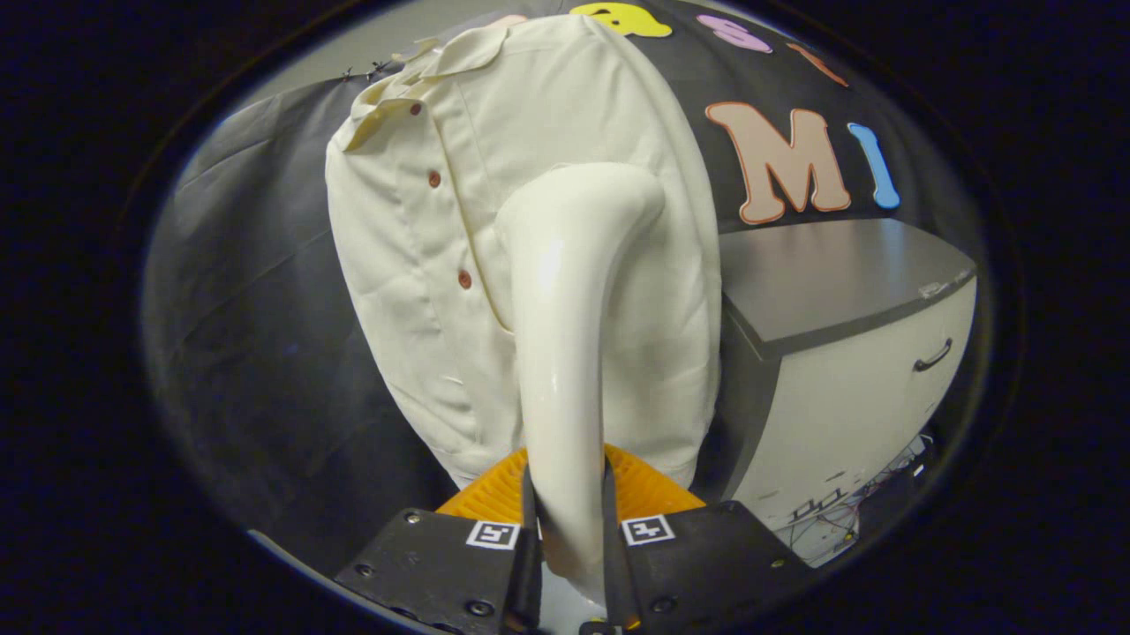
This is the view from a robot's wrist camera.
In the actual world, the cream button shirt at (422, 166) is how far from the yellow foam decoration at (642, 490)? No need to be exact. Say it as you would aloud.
Twenty-nine centimetres

